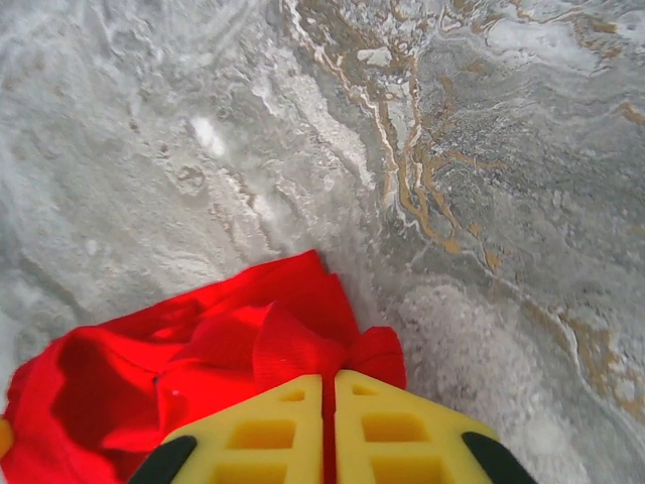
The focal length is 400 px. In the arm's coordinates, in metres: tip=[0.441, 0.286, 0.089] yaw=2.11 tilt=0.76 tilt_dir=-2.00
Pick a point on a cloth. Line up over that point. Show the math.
Cloth: at (99, 398)
Spot straight below the gripper: (409, 357)
Offset right in the image ≈ -0.149 m
Offset up in the image ≈ -0.023 m
Image right, in the arm's axes = (cos(yaw), sin(yaw)) = (cos(2.11), sin(2.11)) = (-0.513, 0.858)
Image up, in the arm's axes = (-sin(yaw), cos(yaw)) = (-0.858, -0.513)
Move = offset right × image right + offset up × image up = -0.149 × (-0.513, 0.858) + (-0.023) × (-0.858, -0.513) = (0.096, -0.116) m
New position = tip + move = (0.441, 0.286) + (0.096, -0.116) = (0.537, 0.170) m
Length of the move = √(0.096² + (-0.116)²) = 0.151 m
Lined up to begin with (within 0.02 m)? 0.151 ≥ 0.02, so no
